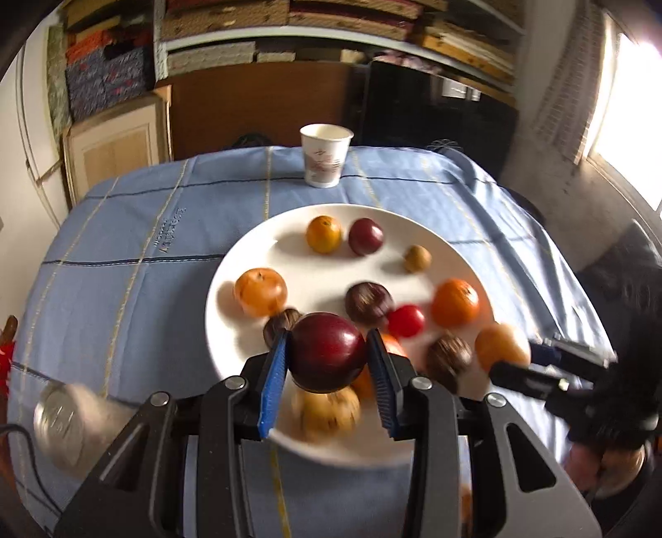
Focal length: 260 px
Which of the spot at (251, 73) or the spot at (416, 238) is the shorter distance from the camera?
The spot at (416, 238).
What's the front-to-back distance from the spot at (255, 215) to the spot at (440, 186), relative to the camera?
114 mm.
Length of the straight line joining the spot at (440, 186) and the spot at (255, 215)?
338 mm.
